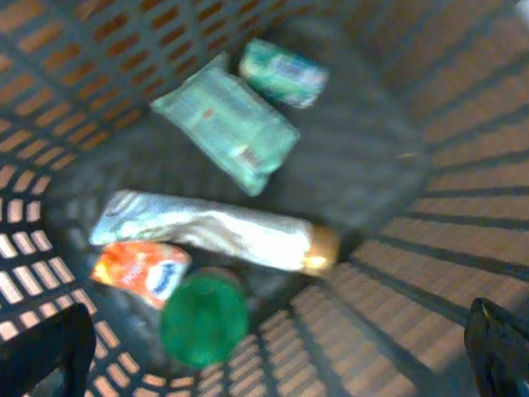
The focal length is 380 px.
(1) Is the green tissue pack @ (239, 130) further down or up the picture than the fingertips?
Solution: up
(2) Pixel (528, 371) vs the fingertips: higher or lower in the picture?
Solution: lower
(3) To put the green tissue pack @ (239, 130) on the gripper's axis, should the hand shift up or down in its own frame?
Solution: down
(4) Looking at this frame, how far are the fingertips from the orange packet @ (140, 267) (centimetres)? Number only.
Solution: 27.8
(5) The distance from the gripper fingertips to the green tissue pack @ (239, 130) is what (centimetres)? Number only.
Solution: 27.2
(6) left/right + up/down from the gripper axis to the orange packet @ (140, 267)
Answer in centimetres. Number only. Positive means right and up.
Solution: -12.9, -14.1
